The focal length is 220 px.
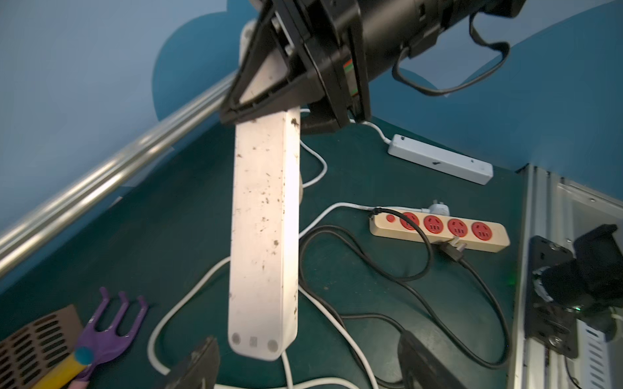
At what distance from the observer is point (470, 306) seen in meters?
0.367

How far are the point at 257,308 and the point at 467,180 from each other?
1.827 feet

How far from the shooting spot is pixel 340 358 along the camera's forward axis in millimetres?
307

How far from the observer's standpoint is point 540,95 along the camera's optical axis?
1.566 feet

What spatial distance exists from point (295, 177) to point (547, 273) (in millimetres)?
490

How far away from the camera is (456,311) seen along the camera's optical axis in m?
0.360

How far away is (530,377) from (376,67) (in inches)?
18.27

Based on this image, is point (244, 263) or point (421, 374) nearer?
point (421, 374)

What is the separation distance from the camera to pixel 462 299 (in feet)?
1.221

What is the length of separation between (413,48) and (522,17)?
45.7 centimetres

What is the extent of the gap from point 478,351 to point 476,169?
34.5 cm

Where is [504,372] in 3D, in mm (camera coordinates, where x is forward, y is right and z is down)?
(319, 287, 248)

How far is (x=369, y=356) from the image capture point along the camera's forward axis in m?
0.313

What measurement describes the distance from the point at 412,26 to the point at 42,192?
0.505 metres

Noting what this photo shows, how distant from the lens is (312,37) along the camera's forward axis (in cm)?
13.0

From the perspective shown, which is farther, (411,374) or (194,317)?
(194,317)

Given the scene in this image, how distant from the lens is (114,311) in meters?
0.310

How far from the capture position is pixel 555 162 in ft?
1.751

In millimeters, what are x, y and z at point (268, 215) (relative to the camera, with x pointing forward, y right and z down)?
(147, -29, 14)

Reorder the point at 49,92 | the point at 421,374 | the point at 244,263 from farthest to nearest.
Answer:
1. the point at 49,92
2. the point at 244,263
3. the point at 421,374

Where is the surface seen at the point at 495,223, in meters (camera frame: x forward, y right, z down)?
(0.431, 0.351, 0.053)

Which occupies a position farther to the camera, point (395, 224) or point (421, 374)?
point (395, 224)

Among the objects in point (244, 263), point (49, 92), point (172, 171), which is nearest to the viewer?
point (244, 263)
